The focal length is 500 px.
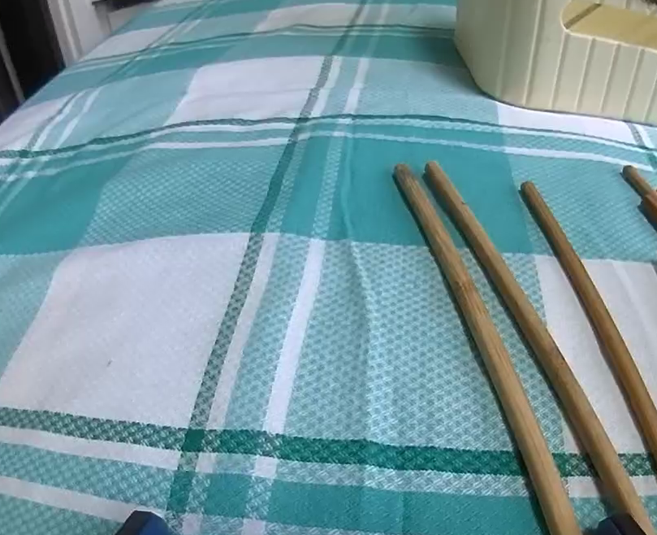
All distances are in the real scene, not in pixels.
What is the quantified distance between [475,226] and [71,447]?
146 mm

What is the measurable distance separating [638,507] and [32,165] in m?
0.32

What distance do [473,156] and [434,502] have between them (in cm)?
15.3

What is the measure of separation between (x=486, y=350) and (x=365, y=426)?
0.04 m

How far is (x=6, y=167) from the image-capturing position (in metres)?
0.26

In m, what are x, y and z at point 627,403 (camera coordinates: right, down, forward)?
(0.082, 0.034, 0.117)

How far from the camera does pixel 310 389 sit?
129 mm

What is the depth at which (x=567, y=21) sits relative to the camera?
20.9 cm

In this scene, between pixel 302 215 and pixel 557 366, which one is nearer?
pixel 557 366

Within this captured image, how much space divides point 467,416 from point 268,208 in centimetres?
10.9

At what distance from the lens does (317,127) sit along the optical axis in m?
0.23

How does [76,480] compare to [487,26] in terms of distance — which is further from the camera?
[487,26]

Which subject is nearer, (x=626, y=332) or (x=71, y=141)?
(x=626, y=332)

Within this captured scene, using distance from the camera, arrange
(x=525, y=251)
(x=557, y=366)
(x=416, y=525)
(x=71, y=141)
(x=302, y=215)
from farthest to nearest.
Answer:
1. (x=71, y=141)
2. (x=302, y=215)
3. (x=525, y=251)
4. (x=557, y=366)
5. (x=416, y=525)

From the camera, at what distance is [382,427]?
0.390ft

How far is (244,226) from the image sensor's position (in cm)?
18.2

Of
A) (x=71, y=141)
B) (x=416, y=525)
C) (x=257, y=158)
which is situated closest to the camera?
(x=416, y=525)

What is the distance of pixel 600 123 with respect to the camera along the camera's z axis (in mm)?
238

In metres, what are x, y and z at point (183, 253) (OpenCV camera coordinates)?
(-0.052, -0.006, 0.175)

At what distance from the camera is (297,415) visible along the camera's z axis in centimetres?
12.4

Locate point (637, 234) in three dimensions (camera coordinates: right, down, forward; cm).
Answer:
(11.8, -1.8, 16.8)

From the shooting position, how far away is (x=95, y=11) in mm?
657

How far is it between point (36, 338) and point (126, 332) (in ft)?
0.12
